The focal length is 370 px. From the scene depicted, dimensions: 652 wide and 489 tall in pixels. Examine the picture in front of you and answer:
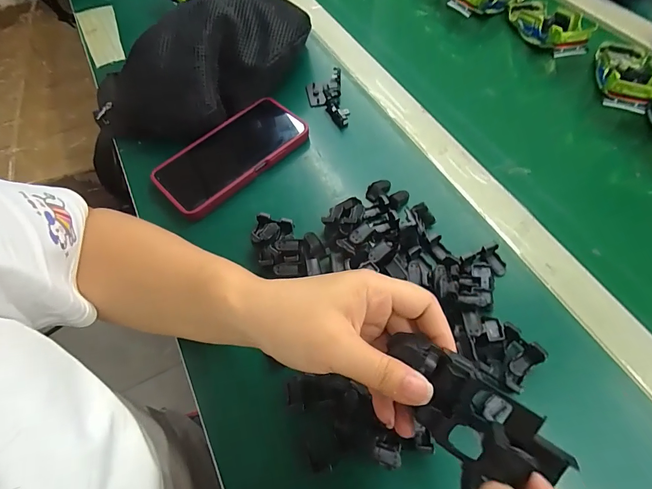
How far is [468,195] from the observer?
1.204ft

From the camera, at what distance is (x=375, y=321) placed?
22.8cm

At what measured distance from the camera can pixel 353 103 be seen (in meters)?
0.440

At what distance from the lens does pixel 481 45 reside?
1.756ft

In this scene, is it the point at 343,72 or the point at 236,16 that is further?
the point at 343,72

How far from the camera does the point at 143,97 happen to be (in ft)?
1.339

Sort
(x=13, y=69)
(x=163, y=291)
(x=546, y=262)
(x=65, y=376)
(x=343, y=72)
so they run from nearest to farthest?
(x=65, y=376) < (x=163, y=291) < (x=546, y=262) < (x=343, y=72) < (x=13, y=69)

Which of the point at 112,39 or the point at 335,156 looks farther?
the point at 112,39

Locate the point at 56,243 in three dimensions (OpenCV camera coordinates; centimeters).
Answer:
(-18.1, -0.1, 24.2)

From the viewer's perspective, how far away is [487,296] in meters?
0.298

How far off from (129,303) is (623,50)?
611 millimetres

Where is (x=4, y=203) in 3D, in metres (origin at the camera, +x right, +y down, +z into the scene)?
(-0.198, -0.025, 0.220)

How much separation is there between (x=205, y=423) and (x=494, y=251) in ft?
0.897

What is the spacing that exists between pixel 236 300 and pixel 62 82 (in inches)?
30.91

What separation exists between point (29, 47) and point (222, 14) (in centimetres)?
71.6

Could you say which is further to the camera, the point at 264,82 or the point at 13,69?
the point at 13,69

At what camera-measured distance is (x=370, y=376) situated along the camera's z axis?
7.88 inches

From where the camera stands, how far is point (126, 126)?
0.417m

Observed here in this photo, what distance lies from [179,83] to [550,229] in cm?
41.5

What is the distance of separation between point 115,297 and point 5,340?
3.86 inches

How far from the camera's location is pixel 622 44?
0.451 meters

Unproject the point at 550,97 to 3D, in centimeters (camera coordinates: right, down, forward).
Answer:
(28.9, -19.0, 48.2)

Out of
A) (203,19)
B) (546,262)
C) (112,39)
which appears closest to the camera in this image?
(546,262)
